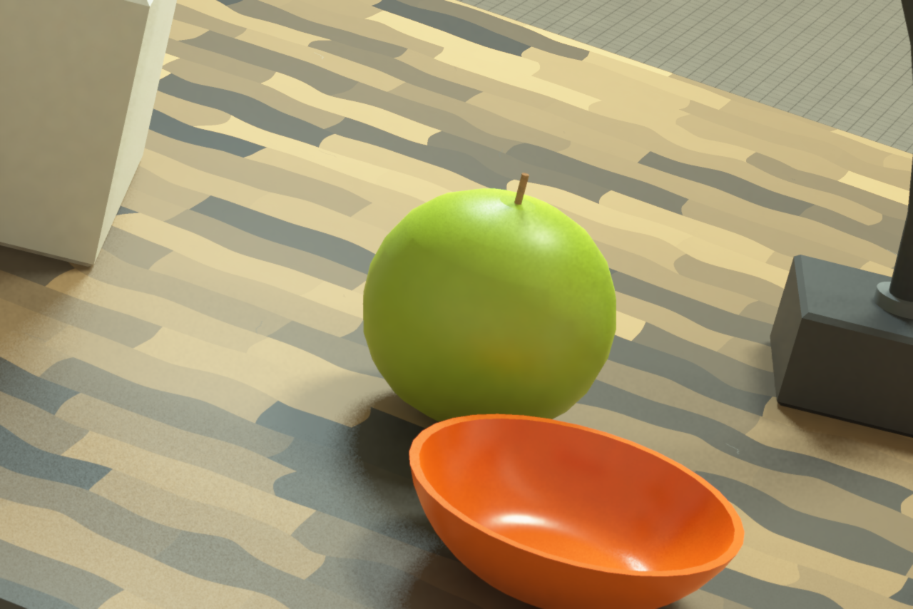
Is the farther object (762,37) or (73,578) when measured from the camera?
(762,37)

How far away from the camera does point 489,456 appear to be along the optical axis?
1033 millimetres

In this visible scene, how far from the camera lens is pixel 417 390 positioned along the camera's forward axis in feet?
3.512

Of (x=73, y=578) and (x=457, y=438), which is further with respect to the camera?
(x=457, y=438)

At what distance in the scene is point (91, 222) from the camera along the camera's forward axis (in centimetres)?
114.1

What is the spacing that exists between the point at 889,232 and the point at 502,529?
0.426m

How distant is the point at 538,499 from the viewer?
3.399 ft

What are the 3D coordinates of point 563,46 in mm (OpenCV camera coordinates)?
(49, -119, 1538)

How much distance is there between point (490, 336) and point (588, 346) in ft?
0.117

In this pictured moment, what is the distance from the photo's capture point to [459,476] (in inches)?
40.25

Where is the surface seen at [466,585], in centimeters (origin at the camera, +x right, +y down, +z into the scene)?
(0.3, 8.4, 98.8)

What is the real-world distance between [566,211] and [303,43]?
182 millimetres

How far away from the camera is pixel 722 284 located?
50.75 inches

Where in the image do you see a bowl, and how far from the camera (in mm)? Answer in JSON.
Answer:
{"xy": [570, 513], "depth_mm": 1036}

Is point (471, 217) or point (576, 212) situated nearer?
point (471, 217)

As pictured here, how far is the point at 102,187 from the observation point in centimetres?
113.6

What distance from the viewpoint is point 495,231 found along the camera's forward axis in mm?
1062

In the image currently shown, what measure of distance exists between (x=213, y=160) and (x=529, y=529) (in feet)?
1.004
